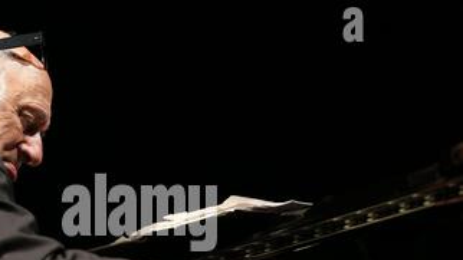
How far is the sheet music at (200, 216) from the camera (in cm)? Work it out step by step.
Edges: (118, 238), (313, 205)
Actual span: about 36.1 cm
Span in the image = sqrt((313 - 118)^2 + (238 - 205)^2) = 198 px
Focal length: about 3370 px
Depth = focal length * actual span / span in the image = 3370 * 36.1 / 198 = 614.4 cm
